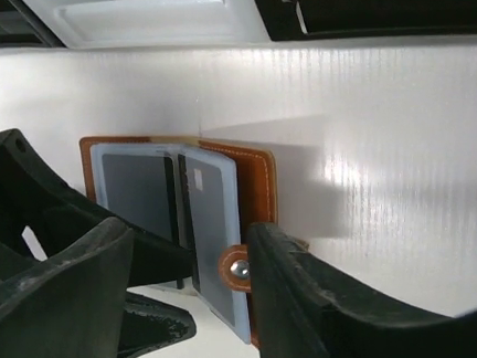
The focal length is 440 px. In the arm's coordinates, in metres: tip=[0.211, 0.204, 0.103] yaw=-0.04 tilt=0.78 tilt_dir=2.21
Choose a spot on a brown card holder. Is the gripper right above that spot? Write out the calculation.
Brown card holder: pixel (255, 164)
Where the gripper would land: (276, 173)
Error right in the image ~ -0.008 m
Error up in the image ~ 0.006 m
Image right, in the arm's axes = (cos(yaw), sin(yaw)) = (cos(-0.04), sin(-0.04)) = (0.999, -0.040)
Image up, in the arm's axes = (-sin(yaw), cos(yaw)) = (0.040, 0.999)
Move = error right * image right + error up * image up = -0.008 * (0.999, -0.040) + 0.006 * (0.040, 0.999) = (-0.008, 0.006) m
Target = tip + move = (0.211, 0.204) + (-0.008, 0.006) = (0.203, 0.210) m
Distance to move = sqrt((-0.008)**2 + 0.006**2) = 0.010 m
Lined up (within 0.02 m)? 0.010 < 0.02, so yes
